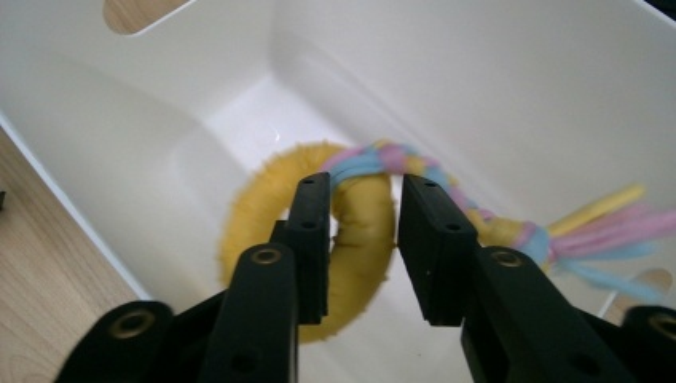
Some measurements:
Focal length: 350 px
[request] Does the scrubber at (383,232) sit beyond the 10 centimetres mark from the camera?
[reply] I can't see the scrubber here.
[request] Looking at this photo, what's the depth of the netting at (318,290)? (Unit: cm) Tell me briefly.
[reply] I can't spot any netting.
[request] How far back from the lens is point (471,264)? (Unit: cm) Tell me briefly.
[reply] Estimated at 7.5 centimetres.
[request] What's the z-distance of the white bin at (145,160) from the camera? (Unit: cm) Tell me briefly.
[reply] The depth is 22.6 centimetres.
